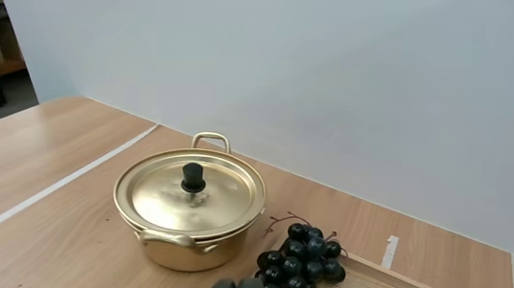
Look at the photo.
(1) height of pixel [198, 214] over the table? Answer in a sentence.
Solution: Measured up from the table, pixel [198, 214] is at 2.9 inches.
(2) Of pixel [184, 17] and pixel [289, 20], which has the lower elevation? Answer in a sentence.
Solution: The one that's lower is pixel [184, 17].
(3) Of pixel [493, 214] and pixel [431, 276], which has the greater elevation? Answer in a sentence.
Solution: Of pixel [493, 214] and pixel [431, 276], pixel [493, 214] is higher.
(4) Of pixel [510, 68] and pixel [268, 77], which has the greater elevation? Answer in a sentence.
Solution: Of pixel [510, 68] and pixel [268, 77], pixel [510, 68] is higher.
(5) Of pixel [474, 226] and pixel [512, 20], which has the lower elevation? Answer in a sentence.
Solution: Of pixel [474, 226] and pixel [512, 20], pixel [474, 226] is lower.
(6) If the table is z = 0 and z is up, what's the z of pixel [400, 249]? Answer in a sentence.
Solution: Pixel [400, 249] is 0.0 inches above the table.
